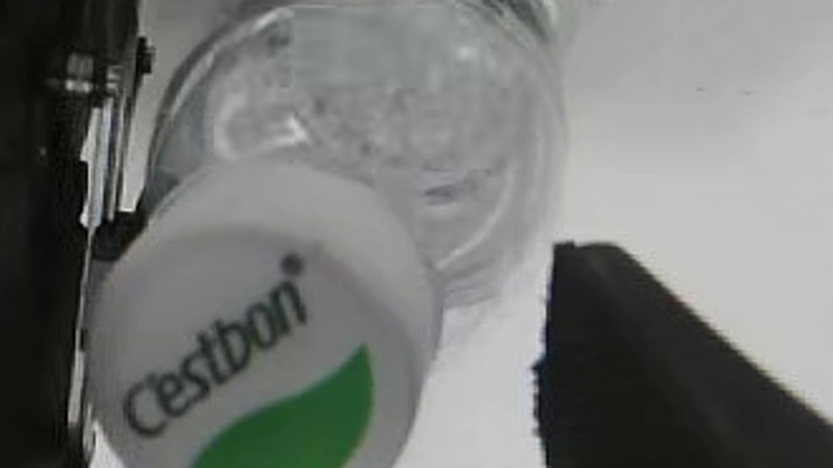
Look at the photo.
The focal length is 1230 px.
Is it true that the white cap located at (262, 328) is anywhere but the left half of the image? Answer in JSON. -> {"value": "no"}
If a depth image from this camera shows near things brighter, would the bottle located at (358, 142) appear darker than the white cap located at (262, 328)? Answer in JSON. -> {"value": "yes"}
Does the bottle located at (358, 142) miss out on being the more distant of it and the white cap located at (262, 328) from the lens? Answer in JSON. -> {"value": "no"}
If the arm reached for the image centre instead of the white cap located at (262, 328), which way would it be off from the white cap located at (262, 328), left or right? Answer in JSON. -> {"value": "right"}
